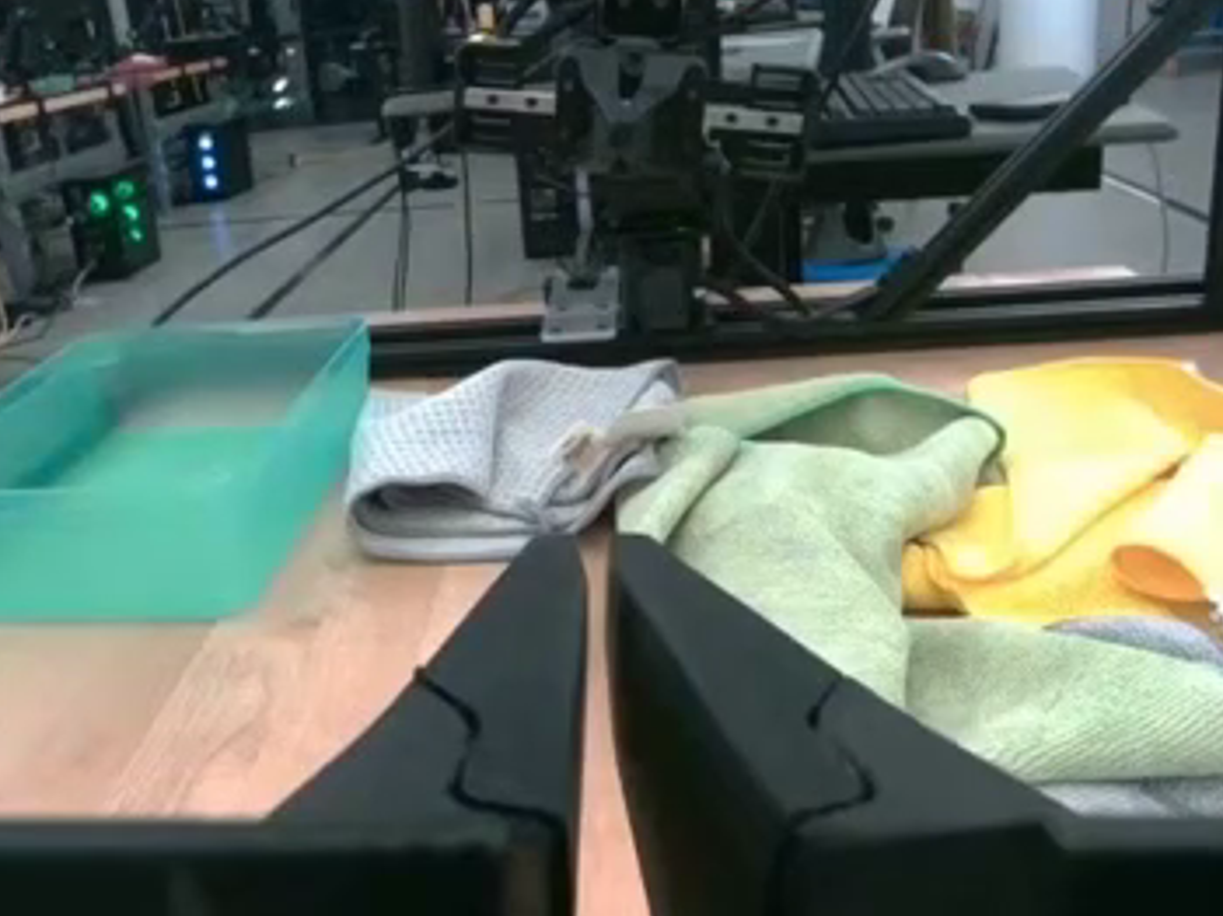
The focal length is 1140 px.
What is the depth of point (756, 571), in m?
0.41
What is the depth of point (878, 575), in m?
0.41
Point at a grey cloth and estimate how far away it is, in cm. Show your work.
Position in the image: (494, 466)
Endpoints: (354, 461), (655, 461)
Size in pixels = 655 − 354 = 301 px
True size ≈ 14.4 cm
Distance = focal length × true size ÷ size in pixels = 1140 × 14.4 ÷ 301 = 54.5 cm
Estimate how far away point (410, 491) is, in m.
0.55
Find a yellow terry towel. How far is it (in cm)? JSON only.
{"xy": [1186, 505], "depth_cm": 43.0}
